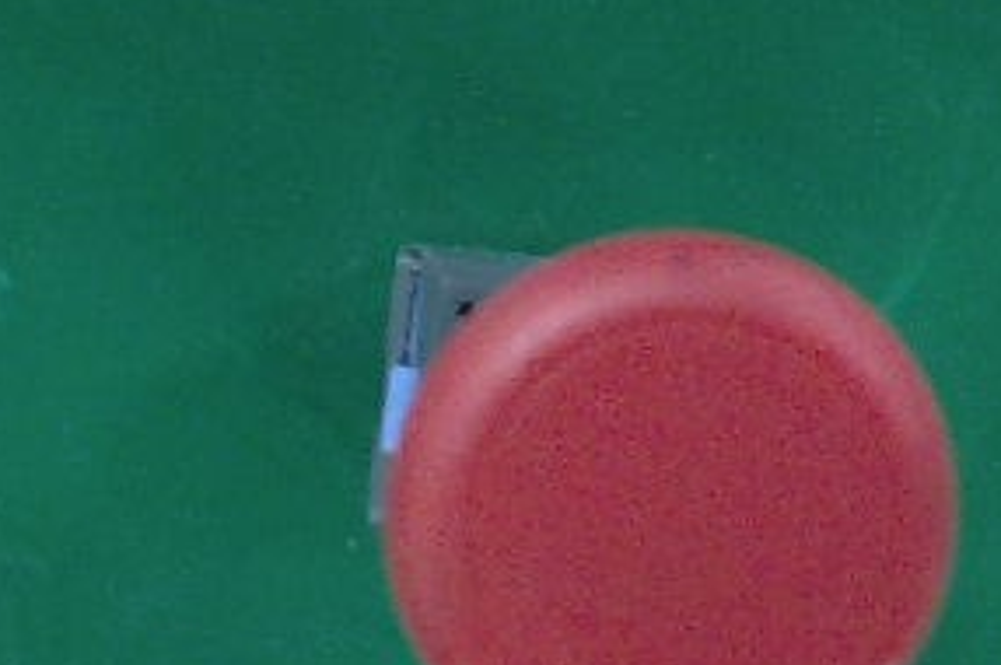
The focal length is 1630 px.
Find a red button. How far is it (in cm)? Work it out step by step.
Position in the image: (670, 495)
Opposite edges: (408, 434), (944, 595)
Span in the image = √((944 - 408)² + (595 - 434)²) = 560 px
Real span ≈ 4.3 cm
Distance from the camera = focal length · real span / span in the image = 1630 · 4.3 / 560 = 12.5 cm
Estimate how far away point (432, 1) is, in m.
0.170
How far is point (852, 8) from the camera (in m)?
0.172
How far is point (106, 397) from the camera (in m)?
0.174
